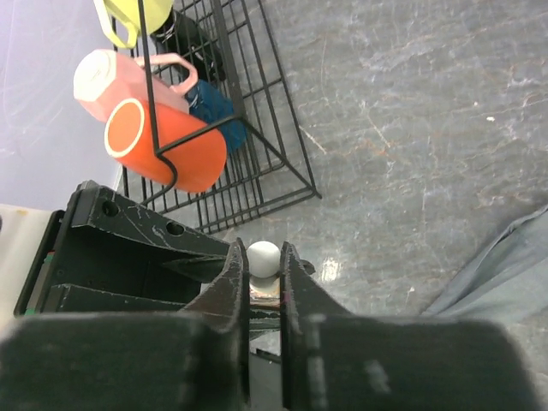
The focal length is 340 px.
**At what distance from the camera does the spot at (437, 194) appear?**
About 41.8cm from the camera.

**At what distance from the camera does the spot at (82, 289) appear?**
About 13.4cm from the camera.

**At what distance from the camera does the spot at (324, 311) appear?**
About 8.0cm from the camera.

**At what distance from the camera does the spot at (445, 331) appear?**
About 3.4cm from the camera.

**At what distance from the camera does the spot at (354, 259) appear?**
About 43.9cm from the camera.

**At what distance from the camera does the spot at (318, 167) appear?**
About 49.0cm from the camera.

